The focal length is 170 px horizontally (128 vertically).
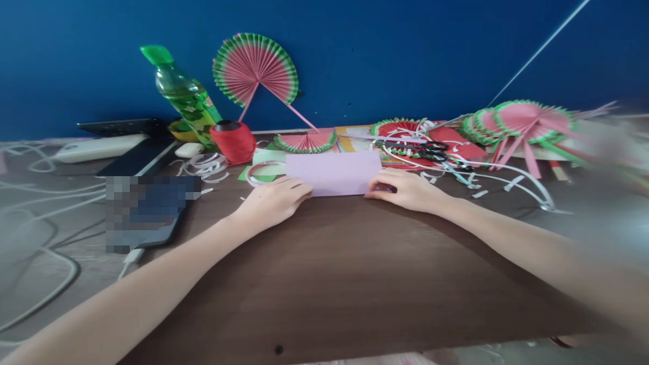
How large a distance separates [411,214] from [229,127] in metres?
0.34

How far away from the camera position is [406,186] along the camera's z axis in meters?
0.24

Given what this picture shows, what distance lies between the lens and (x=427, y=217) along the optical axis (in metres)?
0.26

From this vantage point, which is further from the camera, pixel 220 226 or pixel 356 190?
pixel 356 190

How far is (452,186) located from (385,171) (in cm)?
14.0

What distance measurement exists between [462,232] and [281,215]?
0.821 feet

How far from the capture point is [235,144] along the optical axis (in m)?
0.30

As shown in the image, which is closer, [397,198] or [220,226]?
[220,226]

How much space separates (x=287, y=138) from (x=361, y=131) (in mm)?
177

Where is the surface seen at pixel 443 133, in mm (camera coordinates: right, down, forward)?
(267, -146, 401)

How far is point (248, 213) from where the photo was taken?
0.686 feet

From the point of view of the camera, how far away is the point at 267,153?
14.42 inches

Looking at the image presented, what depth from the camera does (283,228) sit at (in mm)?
244

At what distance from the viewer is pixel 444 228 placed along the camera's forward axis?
0.25 meters

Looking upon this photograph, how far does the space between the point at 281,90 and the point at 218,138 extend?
175mm

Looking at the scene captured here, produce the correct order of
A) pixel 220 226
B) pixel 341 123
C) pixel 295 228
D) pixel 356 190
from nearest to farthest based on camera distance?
pixel 220 226 → pixel 295 228 → pixel 356 190 → pixel 341 123

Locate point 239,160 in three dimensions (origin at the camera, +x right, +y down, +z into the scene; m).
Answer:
(-0.166, -0.056, 0.336)

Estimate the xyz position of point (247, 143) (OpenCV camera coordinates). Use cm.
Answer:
(-14.3, -9.5, 31.9)

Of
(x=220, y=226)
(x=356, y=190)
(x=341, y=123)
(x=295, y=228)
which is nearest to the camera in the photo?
(x=220, y=226)

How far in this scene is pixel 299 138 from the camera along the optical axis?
391mm

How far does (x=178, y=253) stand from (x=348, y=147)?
354 millimetres

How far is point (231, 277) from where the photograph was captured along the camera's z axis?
7.75 inches
